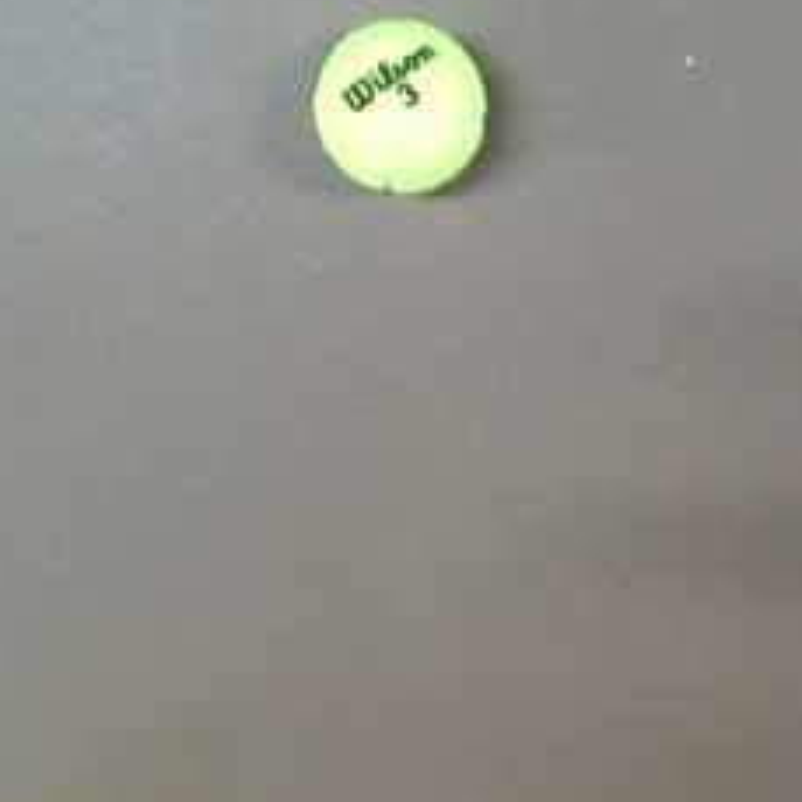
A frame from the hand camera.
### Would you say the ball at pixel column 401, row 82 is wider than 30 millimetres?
yes

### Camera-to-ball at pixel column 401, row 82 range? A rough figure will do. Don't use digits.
five hundred twenty millimetres

